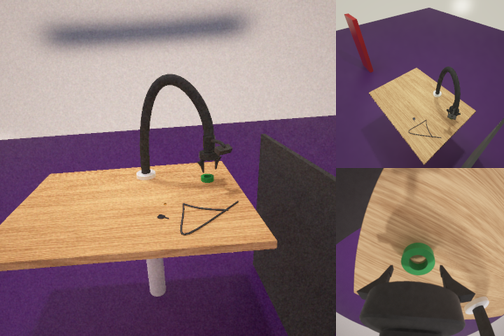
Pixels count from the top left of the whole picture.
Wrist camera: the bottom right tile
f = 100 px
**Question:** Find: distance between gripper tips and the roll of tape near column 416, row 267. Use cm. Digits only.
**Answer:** 4.7

